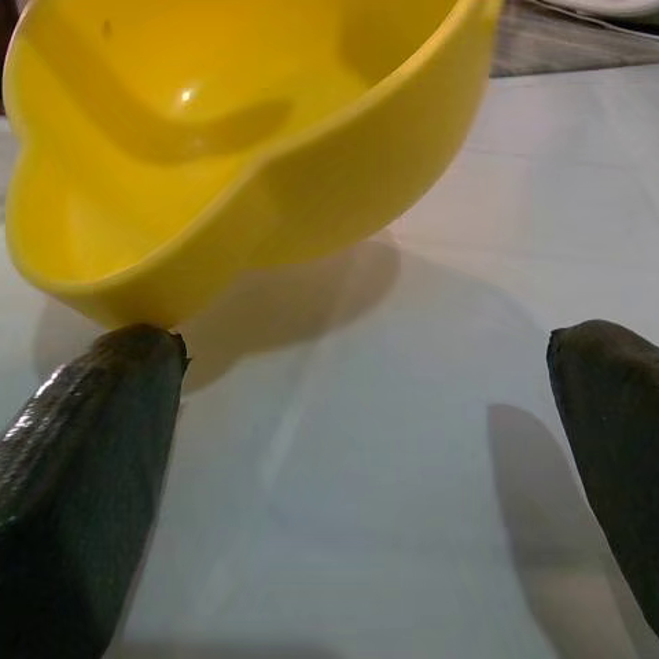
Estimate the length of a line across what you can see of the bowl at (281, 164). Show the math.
Physical size ≈ 8.5 cm
Opposite edges: (17, 164), (448, 164)
Size in pixels = 448 - 17 = 431 px
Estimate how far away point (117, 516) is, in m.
0.07
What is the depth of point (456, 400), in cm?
12.5
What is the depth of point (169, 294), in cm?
9.4
